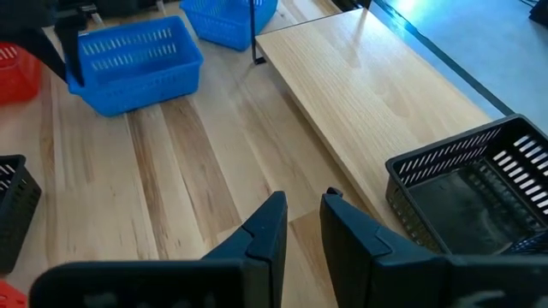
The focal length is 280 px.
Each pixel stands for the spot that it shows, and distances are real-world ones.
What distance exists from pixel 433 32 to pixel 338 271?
2.33 meters

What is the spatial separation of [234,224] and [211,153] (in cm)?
9.5

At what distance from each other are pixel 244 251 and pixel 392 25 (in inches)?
89.93

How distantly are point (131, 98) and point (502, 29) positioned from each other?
258.7 centimetres

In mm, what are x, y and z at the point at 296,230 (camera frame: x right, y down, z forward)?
(19, 80, 294)

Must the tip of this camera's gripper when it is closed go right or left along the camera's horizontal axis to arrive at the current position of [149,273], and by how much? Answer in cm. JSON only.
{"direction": "left", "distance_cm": 2.7}

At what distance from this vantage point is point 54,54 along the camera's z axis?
0.30 metres

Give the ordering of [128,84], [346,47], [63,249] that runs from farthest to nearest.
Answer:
[346,47]
[128,84]
[63,249]

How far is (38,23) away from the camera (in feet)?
0.86

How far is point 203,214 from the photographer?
11.71 inches

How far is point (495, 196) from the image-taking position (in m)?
0.28

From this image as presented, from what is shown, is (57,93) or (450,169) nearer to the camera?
(450,169)

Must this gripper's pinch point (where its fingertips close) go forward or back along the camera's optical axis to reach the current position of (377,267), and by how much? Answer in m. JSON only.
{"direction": "back", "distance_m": 0.050}

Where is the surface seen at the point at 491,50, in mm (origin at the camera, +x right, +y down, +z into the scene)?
(1436, -701, 1857)

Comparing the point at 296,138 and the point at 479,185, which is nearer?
the point at 479,185

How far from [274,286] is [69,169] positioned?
1.142 feet

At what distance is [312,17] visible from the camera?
0.51 metres

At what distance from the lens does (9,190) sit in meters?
0.25

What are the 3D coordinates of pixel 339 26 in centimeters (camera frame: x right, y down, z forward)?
(9.0, -19.1, 41.1)

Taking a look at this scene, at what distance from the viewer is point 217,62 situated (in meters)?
0.43

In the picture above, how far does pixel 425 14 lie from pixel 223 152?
2356 mm

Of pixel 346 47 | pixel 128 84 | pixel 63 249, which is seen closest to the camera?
pixel 63 249

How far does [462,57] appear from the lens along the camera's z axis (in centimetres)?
180.0

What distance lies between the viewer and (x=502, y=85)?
1.66 m

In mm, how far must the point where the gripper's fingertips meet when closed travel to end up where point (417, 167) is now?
183

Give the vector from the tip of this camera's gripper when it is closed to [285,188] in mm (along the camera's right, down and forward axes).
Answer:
(-3, 20, 210)
